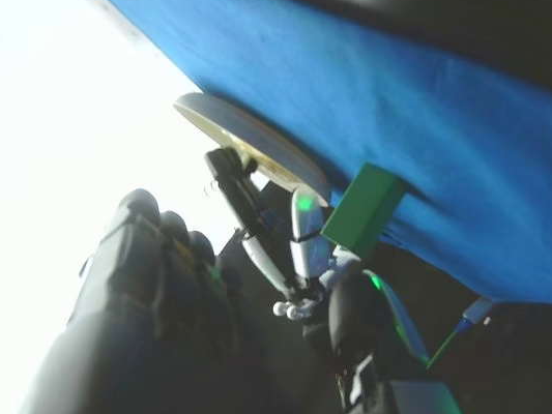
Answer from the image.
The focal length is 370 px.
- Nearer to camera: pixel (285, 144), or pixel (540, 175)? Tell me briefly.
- Pixel (540, 175), by the look of it.
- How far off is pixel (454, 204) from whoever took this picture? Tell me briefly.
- Looks like 22.5 centimeters.
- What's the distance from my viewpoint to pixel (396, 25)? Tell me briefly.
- Roughly 11.3 centimeters.
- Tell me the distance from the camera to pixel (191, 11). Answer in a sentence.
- It's about 21.5 centimeters away.
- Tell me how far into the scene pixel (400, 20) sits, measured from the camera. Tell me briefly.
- Close to 11.0 centimeters.
